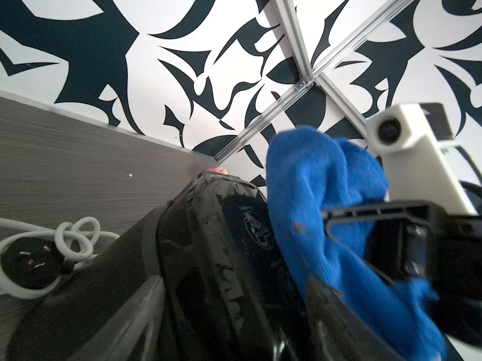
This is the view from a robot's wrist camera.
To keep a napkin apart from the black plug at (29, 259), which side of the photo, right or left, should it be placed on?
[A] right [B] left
A
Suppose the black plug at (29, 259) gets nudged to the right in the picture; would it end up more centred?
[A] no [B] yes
B
